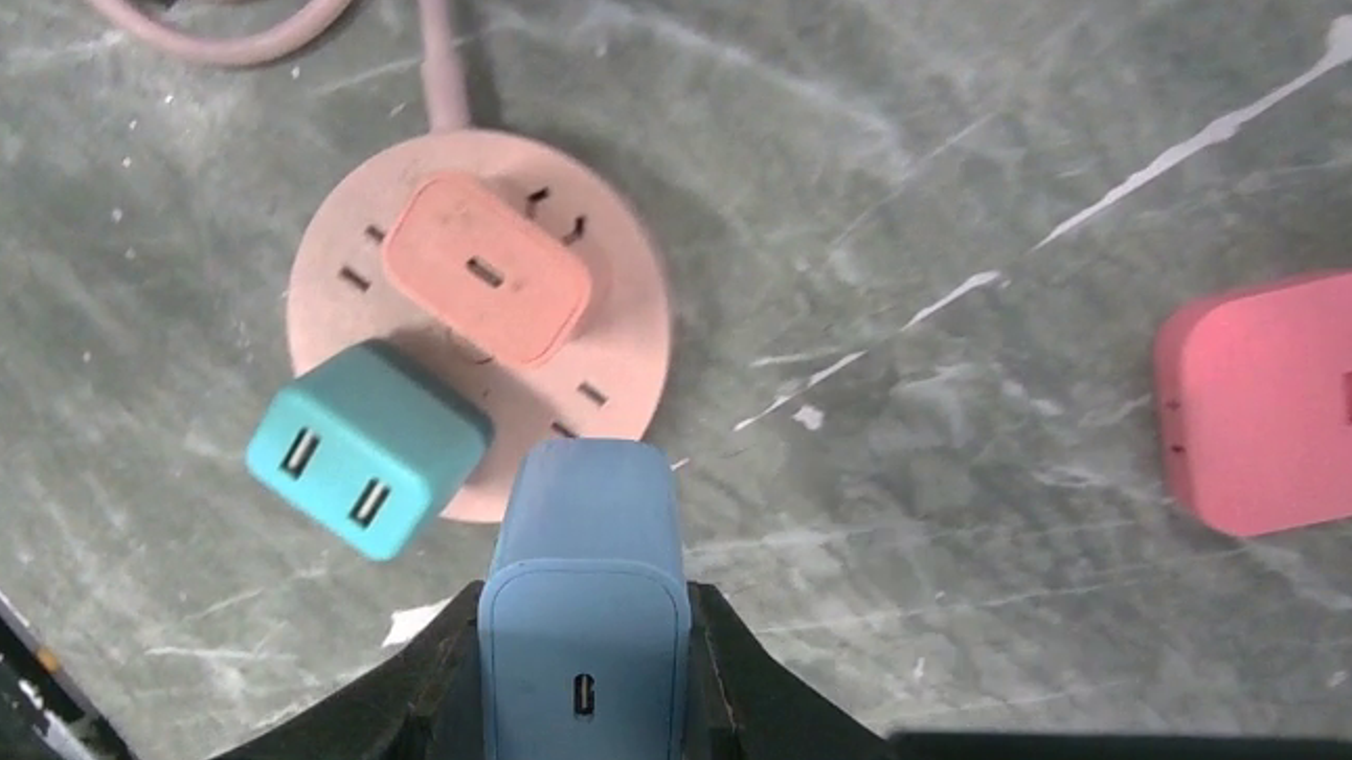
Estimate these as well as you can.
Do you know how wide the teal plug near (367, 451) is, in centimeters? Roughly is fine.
4 cm or so.
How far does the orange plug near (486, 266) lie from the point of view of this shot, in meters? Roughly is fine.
It's about 0.19 m away.
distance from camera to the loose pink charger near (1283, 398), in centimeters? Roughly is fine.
23 cm, roughly.
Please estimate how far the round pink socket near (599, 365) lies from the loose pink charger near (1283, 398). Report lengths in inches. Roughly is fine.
Estimated: 7 in.
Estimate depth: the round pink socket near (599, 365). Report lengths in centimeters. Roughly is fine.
It's about 23 cm away.
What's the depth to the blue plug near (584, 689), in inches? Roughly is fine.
The camera is 5 in from the blue plug near (584, 689).
